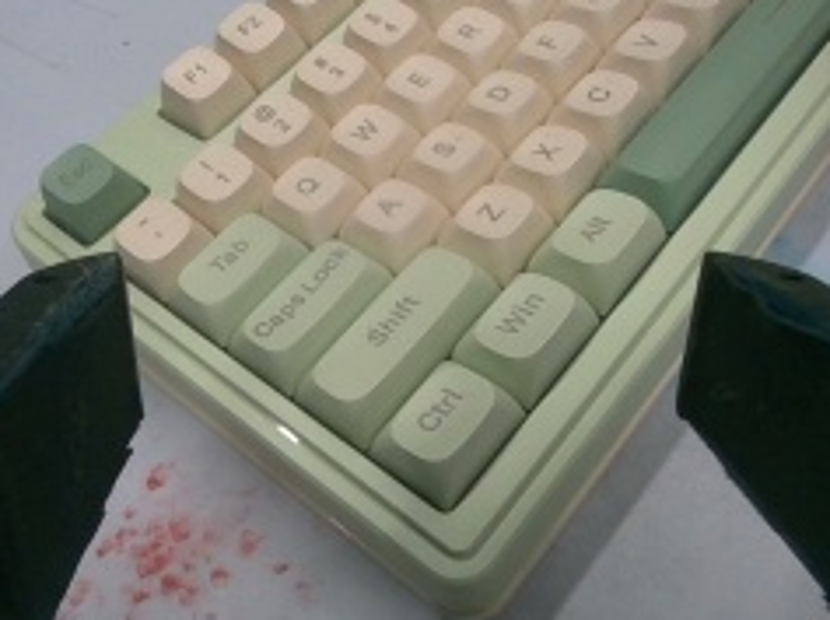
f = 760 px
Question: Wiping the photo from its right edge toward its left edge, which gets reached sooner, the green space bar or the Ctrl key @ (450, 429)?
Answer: the green space bar

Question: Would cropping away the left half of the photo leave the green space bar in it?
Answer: yes

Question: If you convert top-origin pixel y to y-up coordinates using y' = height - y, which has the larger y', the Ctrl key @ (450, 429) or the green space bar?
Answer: the green space bar

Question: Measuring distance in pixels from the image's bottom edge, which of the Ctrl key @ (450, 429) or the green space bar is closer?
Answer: the Ctrl key

